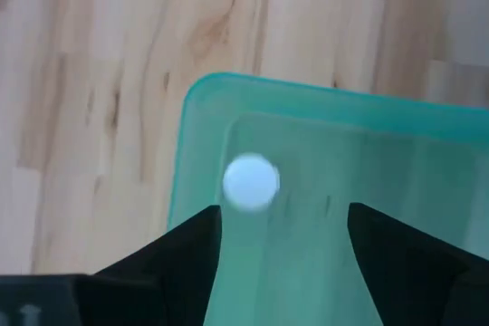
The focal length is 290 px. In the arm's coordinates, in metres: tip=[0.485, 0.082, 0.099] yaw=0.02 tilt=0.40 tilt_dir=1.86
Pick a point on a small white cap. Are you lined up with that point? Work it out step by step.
Small white cap: at (250, 176)
Going straight down, the gripper lands at: (287, 198)
Error right in the image ≈ -0.017 m
Error up in the image ≈ 0.015 m
Image right, in the arm's axes = (cos(yaw), sin(yaw)) = (cos(0.02), sin(0.02)) = (1.000, 0.020)
Image up, in the arm's axes = (-sin(yaw), cos(yaw)) = (-0.020, 1.000)
Move = error right · image right + error up · image up = -0.017 · (1.000, 0.020) + 0.015 · (-0.020, 1.000) = (-0.017, 0.015) m
New position = tip + move = (0.485, 0.082) + (-0.017, 0.015) = (0.468, 0.097) m
Distance to move = √((-0.017)² + 0.015²) = 0.023 m
Lined up (within 0.02 m)? 0.023 ≥ 0.02, so no
